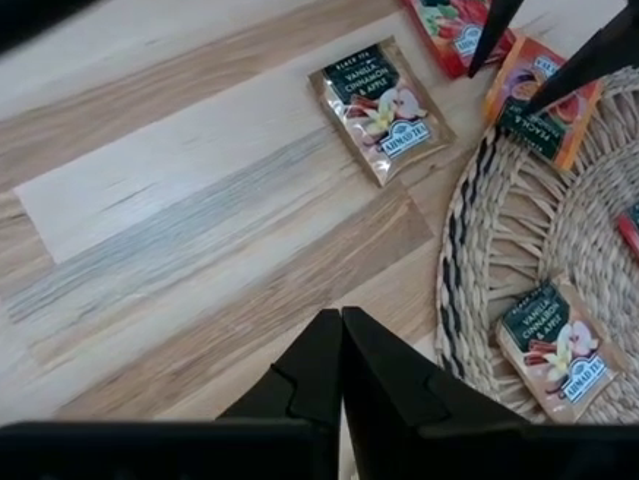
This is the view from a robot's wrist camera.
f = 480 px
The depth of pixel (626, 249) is 31.5 cm.
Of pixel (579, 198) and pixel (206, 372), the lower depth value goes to pixel (206, 372).
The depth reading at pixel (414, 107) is 29.1 cm.
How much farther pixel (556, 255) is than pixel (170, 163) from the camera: 5.2 cm.
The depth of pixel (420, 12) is 30.3 cm.
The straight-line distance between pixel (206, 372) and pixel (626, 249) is 27.5 cm.
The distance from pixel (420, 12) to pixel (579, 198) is 15.6 cm.
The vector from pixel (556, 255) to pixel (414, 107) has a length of 12.7 cm.
